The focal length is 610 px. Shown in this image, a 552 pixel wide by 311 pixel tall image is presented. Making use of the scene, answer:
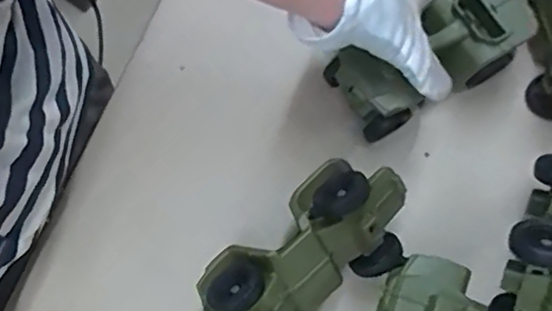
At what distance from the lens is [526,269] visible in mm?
439

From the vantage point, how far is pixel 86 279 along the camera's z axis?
55.2cm

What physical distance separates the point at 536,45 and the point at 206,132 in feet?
1.05

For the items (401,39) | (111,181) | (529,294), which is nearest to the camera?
(529,294)

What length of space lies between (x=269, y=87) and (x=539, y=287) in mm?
299

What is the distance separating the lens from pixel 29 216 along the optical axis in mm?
429

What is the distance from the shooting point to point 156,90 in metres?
0.61

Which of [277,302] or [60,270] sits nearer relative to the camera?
[277,302]

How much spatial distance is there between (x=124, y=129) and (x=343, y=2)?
25.3 centimetres

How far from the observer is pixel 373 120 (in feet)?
1.87

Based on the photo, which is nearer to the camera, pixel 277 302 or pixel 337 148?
pixel 277 302

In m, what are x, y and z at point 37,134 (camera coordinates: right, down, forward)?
(-0.164, -0.014, 0.408)

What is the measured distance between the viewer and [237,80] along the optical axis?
61.2cm

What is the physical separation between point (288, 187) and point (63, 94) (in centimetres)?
24.0

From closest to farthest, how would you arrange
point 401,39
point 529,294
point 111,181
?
point 529,294 < point 401,39 < point 111,181

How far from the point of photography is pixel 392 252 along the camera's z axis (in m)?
0.51

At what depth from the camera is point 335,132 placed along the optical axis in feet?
1.96

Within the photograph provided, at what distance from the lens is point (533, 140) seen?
2.013 feet

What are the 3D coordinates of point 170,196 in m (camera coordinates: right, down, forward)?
(-0.106, 0.041, 0.598)

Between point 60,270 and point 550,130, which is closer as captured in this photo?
point 60,270

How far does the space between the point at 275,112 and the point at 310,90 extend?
1.56 inches

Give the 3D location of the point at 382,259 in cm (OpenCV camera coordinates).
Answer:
(8.5, 8.6, 50.7)

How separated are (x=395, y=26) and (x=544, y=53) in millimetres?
203
